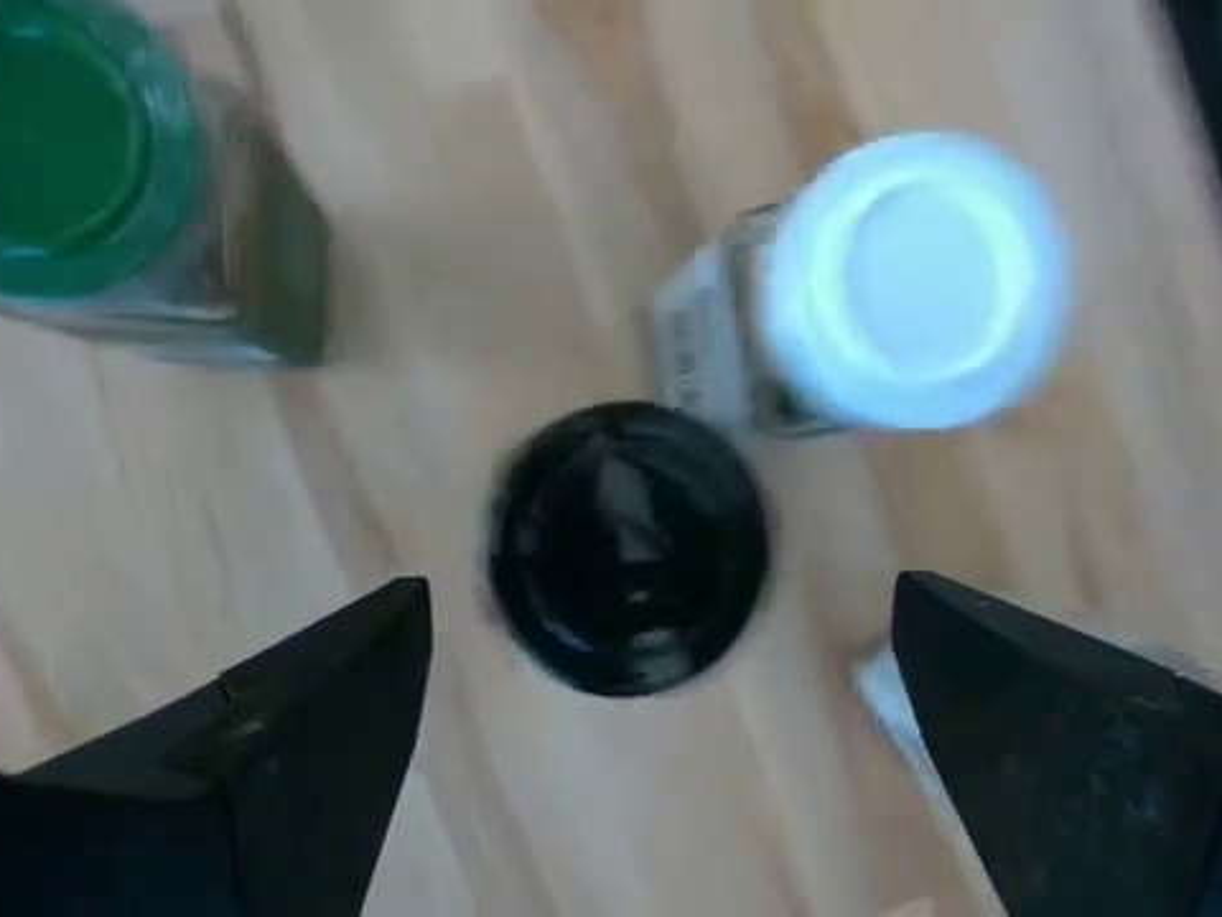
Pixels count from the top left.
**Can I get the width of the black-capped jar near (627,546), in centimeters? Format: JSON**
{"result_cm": 4.2}

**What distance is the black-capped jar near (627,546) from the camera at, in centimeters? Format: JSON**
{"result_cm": 12.2}

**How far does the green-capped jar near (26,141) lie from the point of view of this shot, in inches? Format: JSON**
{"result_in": 4.2}

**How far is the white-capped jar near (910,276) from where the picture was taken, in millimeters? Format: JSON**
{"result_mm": 123}

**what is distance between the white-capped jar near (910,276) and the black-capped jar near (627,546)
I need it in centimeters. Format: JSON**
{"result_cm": 5.9}

